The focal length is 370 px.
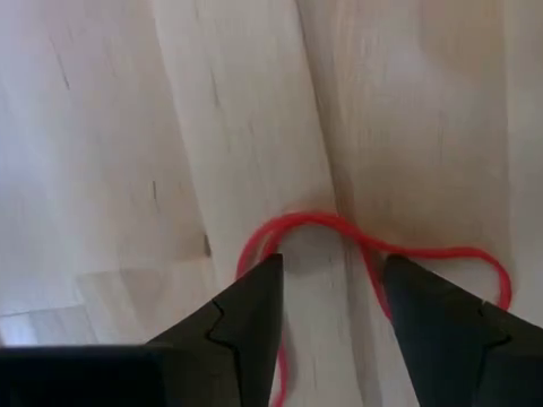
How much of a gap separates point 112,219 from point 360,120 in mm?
75

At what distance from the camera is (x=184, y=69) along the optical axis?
0.10 metres

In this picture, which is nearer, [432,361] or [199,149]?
[432,361]

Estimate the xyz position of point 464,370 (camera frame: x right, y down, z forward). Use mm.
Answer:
(34, 30, 61)

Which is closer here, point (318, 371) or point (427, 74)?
point (427, 74)

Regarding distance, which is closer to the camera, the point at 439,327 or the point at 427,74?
the point at 439,327

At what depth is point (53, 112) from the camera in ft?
0.34

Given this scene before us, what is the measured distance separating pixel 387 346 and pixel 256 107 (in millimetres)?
82

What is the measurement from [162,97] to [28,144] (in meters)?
0.04

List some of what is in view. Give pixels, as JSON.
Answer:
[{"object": "red rubber band", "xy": [317, 218]}]

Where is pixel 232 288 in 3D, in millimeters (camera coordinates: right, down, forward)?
(-8, 19, 81)

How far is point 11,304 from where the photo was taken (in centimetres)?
12.0

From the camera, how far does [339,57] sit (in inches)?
3.62

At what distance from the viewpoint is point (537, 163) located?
0.304 feet

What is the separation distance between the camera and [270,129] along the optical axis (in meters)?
0.10

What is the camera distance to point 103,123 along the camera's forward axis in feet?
0.34

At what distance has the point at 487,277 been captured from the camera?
102 mm

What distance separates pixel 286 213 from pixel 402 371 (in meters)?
0.06
